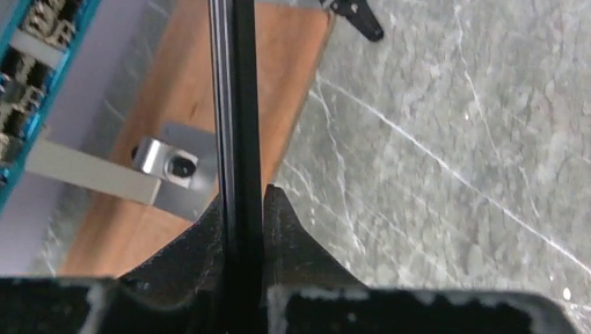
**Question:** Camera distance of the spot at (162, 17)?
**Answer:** 0.657 meters from the camera.

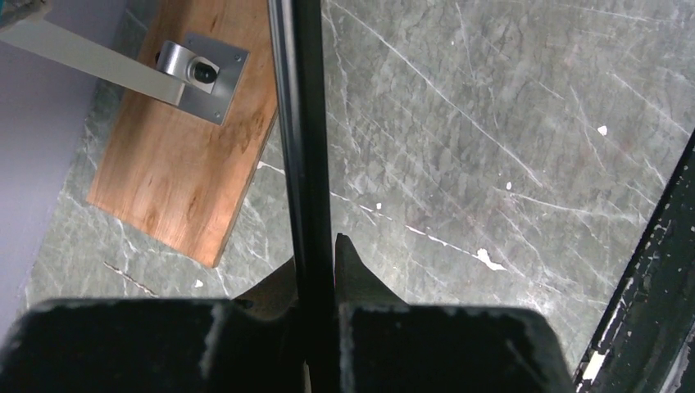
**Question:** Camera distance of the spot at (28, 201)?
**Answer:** 0.494 meters from the camera.

